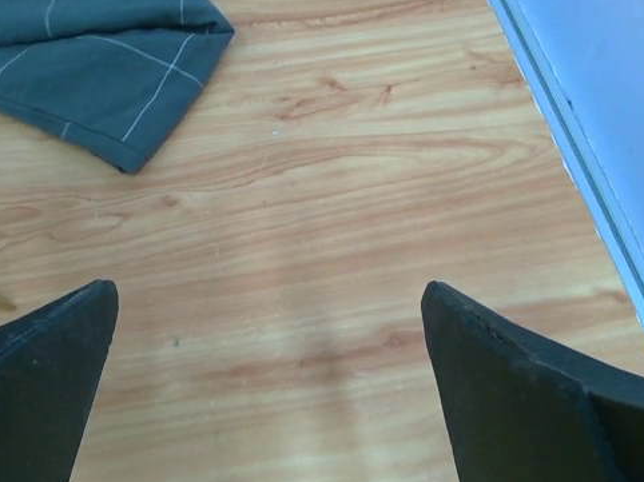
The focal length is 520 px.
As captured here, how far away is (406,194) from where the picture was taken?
1.109 feet

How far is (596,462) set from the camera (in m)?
0.07

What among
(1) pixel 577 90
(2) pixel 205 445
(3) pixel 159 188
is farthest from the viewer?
(1) pixel 577 90

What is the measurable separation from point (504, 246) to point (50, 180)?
11.39 inches

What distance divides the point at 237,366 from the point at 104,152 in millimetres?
153

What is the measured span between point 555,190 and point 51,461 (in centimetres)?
33.0

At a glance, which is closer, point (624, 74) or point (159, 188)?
point (159, 188)

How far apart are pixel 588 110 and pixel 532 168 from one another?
108 millimetres

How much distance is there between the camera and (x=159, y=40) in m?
0.33

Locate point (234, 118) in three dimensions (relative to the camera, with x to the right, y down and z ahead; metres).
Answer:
(-0.060, -0.084, 0.348)

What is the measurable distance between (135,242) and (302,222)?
4.04 inches

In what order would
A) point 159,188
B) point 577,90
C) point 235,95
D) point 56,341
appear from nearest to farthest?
point 56,341
point 159,188
point 235,95
point 577,90

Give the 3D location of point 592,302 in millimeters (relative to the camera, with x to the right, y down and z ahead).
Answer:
(162, 37, 321)

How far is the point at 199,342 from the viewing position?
0.29 metres

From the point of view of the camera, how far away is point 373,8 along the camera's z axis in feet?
1.30

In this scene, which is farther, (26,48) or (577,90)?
(577,90)

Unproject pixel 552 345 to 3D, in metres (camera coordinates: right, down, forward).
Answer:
(0.043, 0.020, 0.101)

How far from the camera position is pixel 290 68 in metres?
0.37

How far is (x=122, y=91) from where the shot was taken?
0.32m

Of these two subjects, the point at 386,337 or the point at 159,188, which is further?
the point at 159,188

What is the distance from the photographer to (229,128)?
13.57 inches

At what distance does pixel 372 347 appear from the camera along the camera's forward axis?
0.30m

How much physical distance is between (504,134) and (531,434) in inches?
12.11
